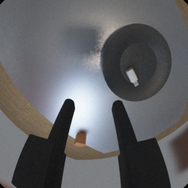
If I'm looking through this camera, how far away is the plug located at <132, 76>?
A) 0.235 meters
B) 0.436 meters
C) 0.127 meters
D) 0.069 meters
C)
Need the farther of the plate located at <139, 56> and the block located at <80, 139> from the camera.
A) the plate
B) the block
B)
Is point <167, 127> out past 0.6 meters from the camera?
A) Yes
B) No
B)
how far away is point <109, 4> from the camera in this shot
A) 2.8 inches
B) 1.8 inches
A)
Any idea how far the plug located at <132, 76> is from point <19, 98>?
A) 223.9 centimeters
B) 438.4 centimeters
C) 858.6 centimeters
A)
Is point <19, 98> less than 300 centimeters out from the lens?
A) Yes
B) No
A)
